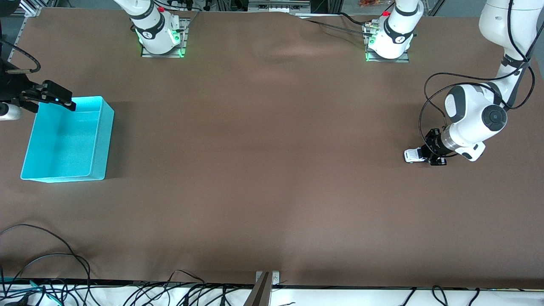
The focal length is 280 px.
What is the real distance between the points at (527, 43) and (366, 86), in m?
0.563
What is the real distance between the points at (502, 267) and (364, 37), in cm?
106.1
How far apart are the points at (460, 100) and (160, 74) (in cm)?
113.8
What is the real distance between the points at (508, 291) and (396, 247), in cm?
39.9
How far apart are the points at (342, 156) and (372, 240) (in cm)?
32.7
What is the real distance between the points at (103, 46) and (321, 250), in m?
1.299
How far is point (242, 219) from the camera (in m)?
1.025
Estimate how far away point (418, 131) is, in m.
1.134
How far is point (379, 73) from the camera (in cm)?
121.3
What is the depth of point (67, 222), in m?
1.024
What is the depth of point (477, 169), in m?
1.087
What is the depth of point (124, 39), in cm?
127.8
